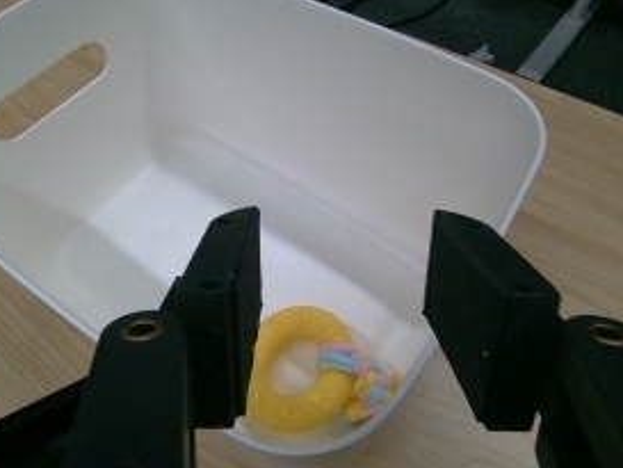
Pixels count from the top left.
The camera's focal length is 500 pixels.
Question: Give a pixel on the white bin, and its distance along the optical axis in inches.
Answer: (462,131), 9.7 in

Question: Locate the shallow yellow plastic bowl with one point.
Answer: can't see any shallow yellow plastic bowl

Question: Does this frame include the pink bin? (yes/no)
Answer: no

